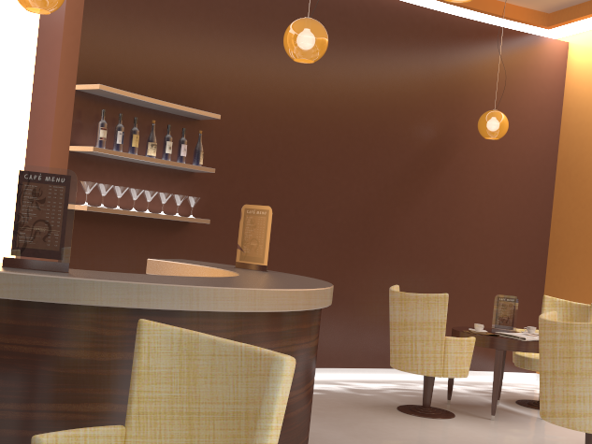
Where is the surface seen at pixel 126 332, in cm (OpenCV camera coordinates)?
(-66, 43, 322)

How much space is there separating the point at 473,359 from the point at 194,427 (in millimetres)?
6704

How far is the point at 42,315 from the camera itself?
3.11m

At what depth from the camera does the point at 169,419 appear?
8.67 ft

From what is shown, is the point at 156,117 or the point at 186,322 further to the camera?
the point at 156,117

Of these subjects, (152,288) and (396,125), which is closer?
(152,288)

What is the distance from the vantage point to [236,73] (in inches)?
286

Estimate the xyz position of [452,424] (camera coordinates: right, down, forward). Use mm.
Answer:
(1219, 1585, 6468)

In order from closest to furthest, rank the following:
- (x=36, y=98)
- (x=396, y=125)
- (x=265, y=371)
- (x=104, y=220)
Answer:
(x=265, y=371)
(x=104, y=220)
(x=36, y=98)
(x=396, y=125)

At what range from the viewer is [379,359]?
837 cm

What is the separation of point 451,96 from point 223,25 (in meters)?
2.74

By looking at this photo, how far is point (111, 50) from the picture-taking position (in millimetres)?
6264

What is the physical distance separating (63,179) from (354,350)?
5329 mm

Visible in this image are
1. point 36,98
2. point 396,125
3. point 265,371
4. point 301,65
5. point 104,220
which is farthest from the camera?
point 396,125

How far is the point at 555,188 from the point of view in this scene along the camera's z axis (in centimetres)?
926

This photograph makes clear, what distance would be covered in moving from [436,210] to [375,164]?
887 millimetres

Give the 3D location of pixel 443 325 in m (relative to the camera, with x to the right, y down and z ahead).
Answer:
(1.16, 0.81, 6.50)

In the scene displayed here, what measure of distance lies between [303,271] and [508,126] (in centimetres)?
248

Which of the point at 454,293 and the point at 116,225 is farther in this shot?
the point at 454,293

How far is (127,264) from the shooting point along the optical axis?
6530mm

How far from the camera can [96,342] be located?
10.4 ft

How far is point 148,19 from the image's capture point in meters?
6.53

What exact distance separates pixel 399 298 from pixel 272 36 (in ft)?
8.68
